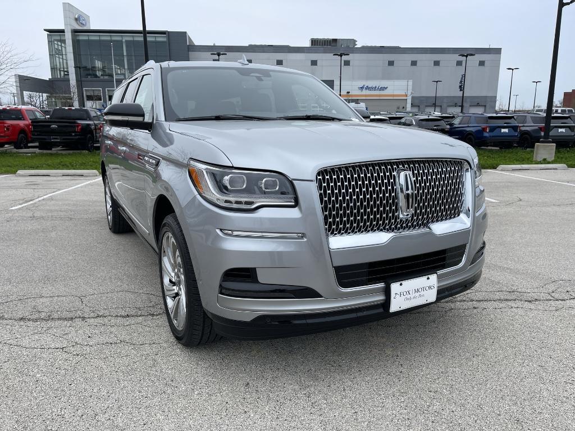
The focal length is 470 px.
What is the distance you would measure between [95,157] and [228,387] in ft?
50.8

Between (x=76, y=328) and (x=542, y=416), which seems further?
(x=76, y=328)

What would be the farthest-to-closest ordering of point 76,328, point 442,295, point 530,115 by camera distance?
point 530,115 > point 76,328 > point 442,295

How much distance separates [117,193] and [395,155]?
351 centimetres

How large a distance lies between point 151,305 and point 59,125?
1589cm

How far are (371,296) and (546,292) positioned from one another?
7.71 feet

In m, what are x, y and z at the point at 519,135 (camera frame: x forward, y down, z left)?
(20.64, -3.53, -10.25)

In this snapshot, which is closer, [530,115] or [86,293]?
[86,293]

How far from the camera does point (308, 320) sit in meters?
2.44

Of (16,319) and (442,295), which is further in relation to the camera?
(16,319)

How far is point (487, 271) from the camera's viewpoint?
458cm

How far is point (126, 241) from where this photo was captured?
19.1 feet

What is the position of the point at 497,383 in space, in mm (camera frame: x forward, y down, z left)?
(2668, 957, -1197)

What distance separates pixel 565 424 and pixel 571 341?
105 cm

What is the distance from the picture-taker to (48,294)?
13.2 ft

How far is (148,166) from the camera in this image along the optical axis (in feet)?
11.2

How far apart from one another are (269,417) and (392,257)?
1.05 meters

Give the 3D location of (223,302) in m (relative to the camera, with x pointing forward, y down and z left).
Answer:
(2.45, 0.46, 0.33)

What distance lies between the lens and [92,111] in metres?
20.5

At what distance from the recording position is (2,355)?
2965mm

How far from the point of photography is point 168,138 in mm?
3131

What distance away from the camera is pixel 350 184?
248cm

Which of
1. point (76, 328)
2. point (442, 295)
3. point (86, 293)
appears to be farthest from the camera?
point (86, 293)
